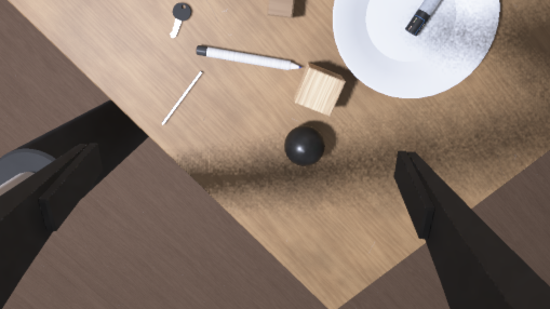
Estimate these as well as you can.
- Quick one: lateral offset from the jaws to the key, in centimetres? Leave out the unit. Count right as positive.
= -10.1
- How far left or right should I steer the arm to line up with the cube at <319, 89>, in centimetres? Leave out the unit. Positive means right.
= +3.9
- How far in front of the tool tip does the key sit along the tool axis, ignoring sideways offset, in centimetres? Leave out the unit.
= 30.7
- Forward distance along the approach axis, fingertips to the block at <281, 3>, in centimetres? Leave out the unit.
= 28.8
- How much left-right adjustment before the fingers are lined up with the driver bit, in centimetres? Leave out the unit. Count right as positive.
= -10.5
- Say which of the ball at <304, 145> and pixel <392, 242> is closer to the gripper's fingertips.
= ball at <304, 145>
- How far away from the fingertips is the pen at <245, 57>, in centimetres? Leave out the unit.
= 30.1
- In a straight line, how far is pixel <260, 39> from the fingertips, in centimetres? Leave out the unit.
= 31.0
